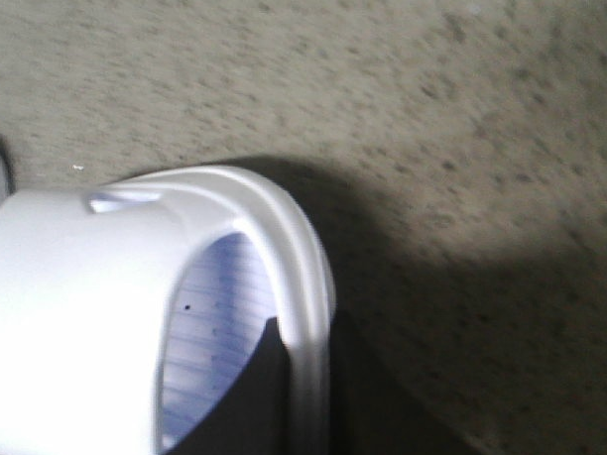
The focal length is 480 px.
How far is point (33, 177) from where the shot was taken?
26.2 cm

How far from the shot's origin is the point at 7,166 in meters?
0.278

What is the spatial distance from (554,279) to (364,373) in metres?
0.063

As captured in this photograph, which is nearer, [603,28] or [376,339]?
[603,28]

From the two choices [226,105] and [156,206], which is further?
[226,105]

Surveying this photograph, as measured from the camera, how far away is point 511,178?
0.126 m

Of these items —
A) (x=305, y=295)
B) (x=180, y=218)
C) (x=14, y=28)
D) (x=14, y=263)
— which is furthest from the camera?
(x=14, y=28)

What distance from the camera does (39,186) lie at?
259 millimetres

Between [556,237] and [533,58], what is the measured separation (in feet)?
0.150

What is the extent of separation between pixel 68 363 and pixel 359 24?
0.431ft

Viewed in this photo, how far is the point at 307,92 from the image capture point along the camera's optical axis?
163 mm

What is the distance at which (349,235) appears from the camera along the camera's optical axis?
153 millimetres

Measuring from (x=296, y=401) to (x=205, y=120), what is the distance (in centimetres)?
13.7

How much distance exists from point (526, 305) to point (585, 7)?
0.074 m

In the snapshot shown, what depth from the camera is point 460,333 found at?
0.437 ft

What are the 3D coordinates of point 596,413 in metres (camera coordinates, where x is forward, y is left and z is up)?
(0.115, -0.069, -0.044)

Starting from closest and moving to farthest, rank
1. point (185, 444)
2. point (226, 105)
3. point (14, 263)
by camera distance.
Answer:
point (185, 444), point (14, 263), point (226, 105)

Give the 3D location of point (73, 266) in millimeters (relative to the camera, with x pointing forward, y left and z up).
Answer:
(146, 68, -11)

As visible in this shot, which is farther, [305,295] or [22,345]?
[22,345]

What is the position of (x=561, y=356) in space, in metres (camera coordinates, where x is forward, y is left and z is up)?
(0.119, -0.063, -0.031)

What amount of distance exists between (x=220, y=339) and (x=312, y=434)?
0.187 feet

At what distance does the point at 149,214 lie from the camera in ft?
0.466

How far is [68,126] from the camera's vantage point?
244mm
